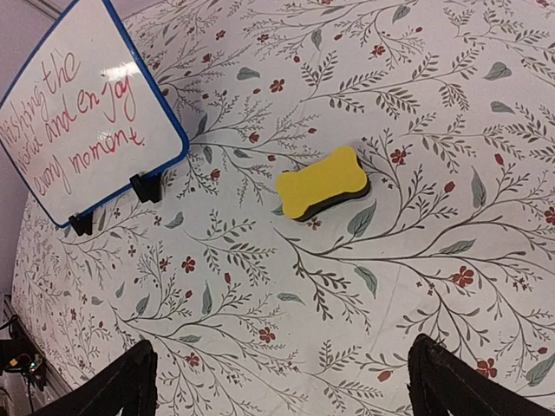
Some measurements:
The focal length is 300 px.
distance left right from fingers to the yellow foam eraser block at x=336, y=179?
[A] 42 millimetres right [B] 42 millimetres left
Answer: [A] 42 millimetres right
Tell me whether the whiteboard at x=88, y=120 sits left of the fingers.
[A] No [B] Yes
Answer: [B] Yes
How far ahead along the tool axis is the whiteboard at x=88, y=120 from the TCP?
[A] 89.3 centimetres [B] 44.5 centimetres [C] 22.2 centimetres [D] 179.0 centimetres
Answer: [C] 22.2 centimetres
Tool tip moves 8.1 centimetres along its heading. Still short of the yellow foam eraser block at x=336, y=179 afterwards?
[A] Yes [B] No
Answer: [A] Yes
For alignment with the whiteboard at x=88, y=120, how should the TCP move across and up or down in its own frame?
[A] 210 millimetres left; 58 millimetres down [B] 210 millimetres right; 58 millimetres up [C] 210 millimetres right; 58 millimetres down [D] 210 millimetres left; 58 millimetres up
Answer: [D] 210 millimetres left; 58 millimetres up
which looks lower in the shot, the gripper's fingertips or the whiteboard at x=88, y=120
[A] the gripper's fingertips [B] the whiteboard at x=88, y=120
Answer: [A] the gripper's fingertips
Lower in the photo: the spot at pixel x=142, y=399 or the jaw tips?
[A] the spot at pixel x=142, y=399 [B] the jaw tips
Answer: [A] the spot at pixel x=142, y=399
